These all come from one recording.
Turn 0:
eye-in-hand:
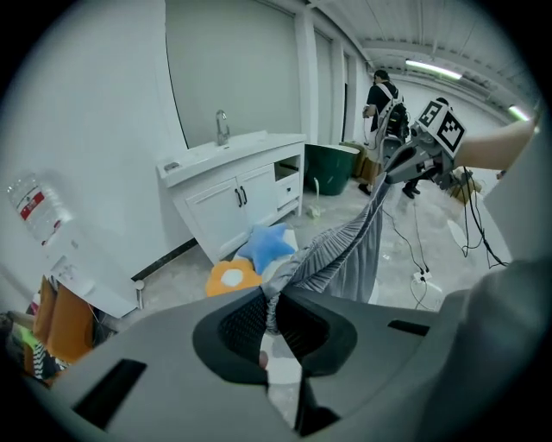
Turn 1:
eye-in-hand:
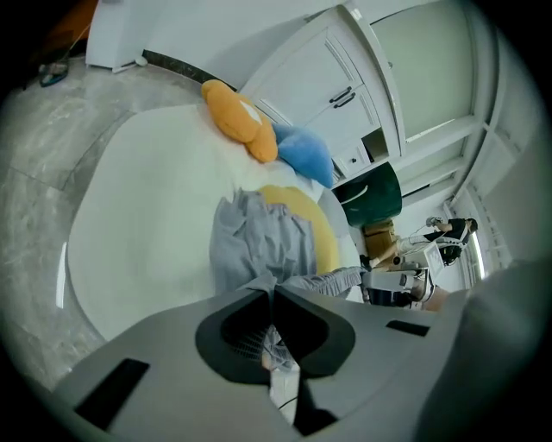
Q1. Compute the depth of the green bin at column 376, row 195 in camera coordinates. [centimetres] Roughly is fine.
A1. Approximately 112 cm.

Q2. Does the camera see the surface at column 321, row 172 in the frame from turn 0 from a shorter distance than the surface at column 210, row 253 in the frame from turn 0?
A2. No.

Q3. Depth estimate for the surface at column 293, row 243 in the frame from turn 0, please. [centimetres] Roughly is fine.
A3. Approximately 86 cm.

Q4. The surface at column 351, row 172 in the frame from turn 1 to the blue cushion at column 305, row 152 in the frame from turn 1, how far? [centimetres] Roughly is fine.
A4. Approximately 70 cm.

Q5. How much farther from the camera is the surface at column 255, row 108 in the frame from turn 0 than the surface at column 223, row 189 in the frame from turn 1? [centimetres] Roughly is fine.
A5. 86 cm.

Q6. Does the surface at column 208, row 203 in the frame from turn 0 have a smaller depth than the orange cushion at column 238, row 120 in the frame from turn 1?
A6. No.

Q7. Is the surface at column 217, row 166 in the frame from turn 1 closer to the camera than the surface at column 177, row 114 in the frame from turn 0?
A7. Yes.

